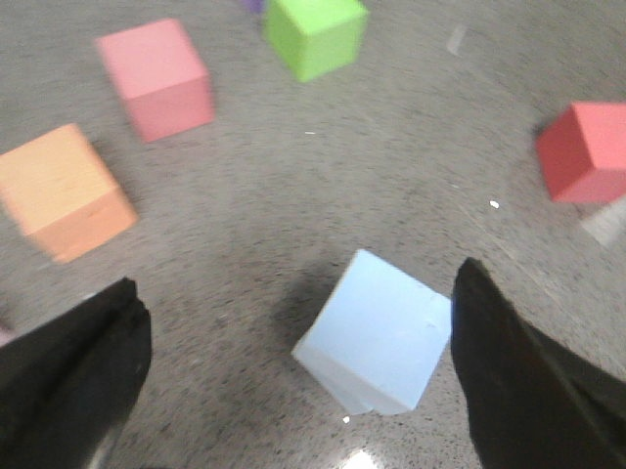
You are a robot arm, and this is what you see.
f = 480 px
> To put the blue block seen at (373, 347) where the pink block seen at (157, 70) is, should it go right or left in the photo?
Left
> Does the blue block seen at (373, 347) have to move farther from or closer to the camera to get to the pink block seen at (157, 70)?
Farther
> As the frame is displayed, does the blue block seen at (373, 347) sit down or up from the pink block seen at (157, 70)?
Down
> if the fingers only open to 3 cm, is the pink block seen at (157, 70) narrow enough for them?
No
